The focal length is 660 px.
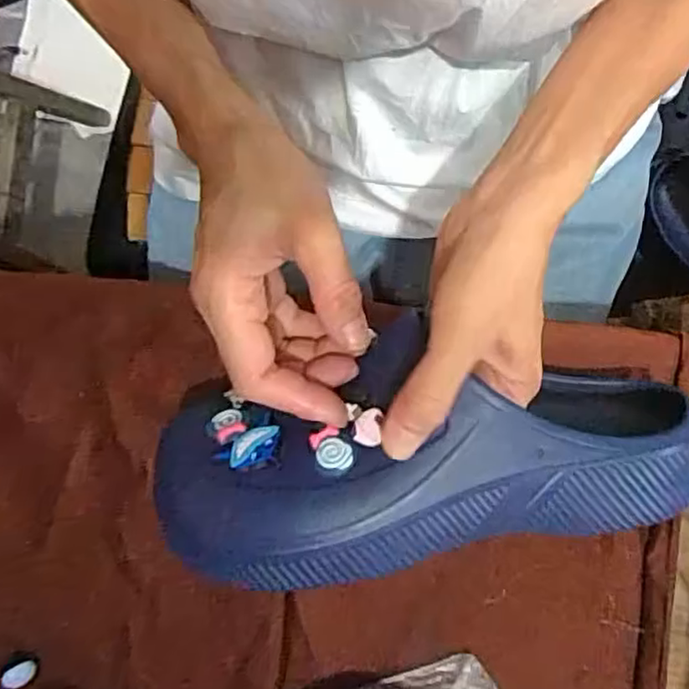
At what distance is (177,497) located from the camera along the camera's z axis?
338mm

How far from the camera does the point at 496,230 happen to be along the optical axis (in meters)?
0.261

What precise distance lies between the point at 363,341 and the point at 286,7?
0.170 m

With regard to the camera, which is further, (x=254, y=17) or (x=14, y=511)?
(x=14, y=511)

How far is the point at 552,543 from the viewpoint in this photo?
379mm

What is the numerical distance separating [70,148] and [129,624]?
941 mm

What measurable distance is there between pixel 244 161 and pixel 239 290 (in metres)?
0.055

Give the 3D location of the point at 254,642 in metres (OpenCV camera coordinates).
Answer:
(-0.042, 0.159, 0.405)

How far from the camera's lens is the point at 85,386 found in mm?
420

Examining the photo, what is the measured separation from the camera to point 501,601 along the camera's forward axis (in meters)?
0.380

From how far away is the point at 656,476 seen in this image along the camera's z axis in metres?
0.298

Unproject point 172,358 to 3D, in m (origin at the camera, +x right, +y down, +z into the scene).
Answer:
(-0.093, 0.004, 0.416)

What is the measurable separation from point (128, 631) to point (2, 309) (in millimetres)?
199

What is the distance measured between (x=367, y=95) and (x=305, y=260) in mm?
159

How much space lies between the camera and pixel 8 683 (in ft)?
1.344

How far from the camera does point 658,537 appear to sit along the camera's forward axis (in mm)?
365

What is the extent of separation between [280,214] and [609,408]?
204 millimetres

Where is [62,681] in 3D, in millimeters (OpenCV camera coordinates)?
(-143, 176, 422)

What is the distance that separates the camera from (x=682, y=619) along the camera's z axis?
14.46 inches
